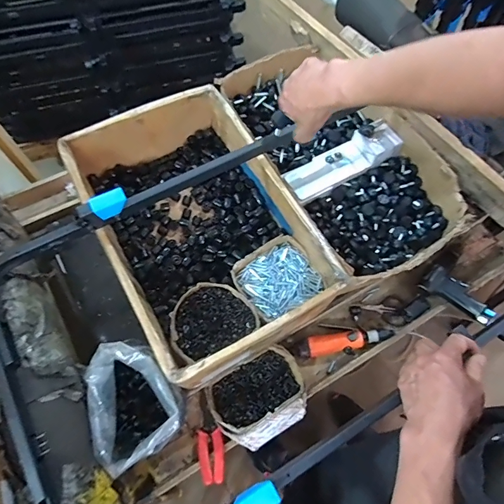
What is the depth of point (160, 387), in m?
0.565
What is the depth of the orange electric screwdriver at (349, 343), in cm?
77.5
